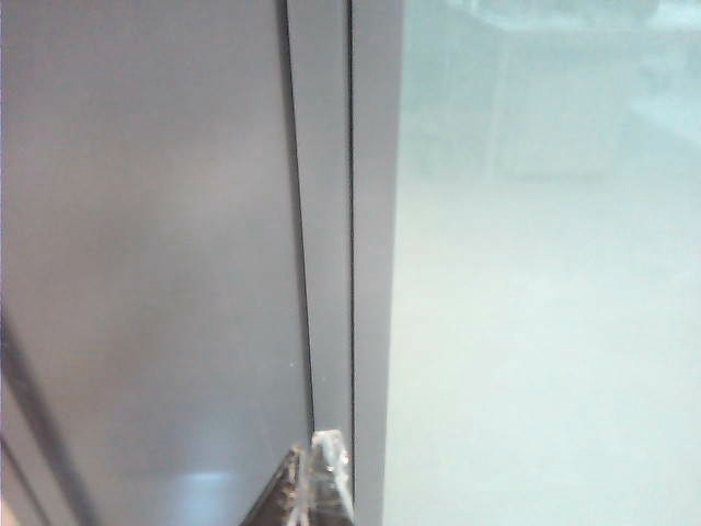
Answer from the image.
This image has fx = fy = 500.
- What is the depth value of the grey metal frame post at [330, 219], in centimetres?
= 28.0
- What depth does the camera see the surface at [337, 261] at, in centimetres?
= 29.4
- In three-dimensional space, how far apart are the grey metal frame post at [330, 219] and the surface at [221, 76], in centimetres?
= 9.1
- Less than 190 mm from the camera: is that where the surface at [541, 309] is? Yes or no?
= No
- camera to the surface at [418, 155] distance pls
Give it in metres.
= 0.277
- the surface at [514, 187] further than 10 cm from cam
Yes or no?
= Yes
